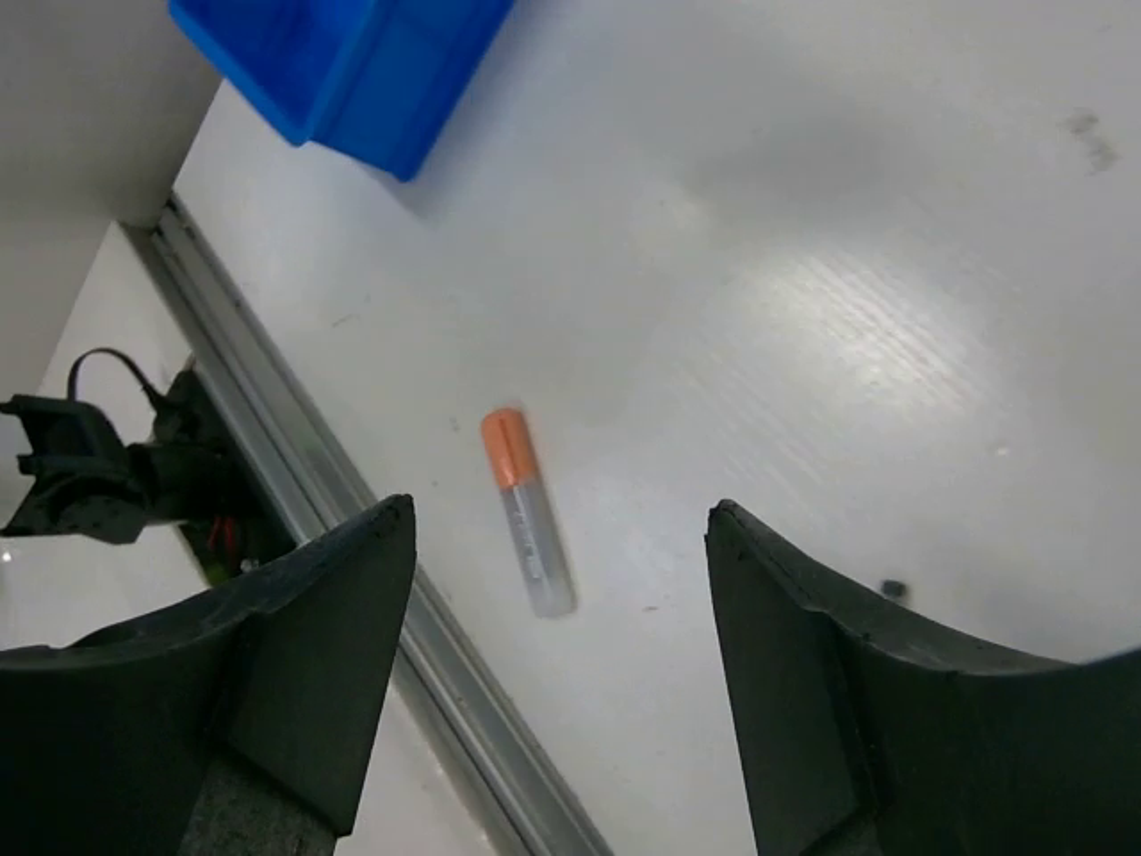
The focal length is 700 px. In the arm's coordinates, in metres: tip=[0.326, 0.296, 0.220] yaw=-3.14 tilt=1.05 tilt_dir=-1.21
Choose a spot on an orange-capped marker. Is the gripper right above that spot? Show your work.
Orange-capped marker: at (505, 428)
Spot straight below the gripper: (808, 494)
Gap right in the picture ≈ -0.163 m
Gap up in the picture ≈ 0.034 m
Picture right, in the arm's axes = (cos(yaw), sin(yaw)) = (cos(-3.14), sin(-3.14)) = (-1.000, -0.002)
Picture up, in the arm's axes = (-sin(yaw), cos(yaw)) = (0.002, -1.000)
Move = gap right * picture right + gap up * picture up = -0.163 * (-1.000, -0.002) + 0.034 * (0.002, -1.000) = (0.163, -0.034) m
Goal = tip + move = (0.326, 0.296) + (0.163, -0.034) = (0.489, 0.262) m
Length of the move = sqrt(0.163^2 + (-0.034)^2) = 0.167 m
Lined up (within 0.02 m)? 0.167 >= 0.02, so no
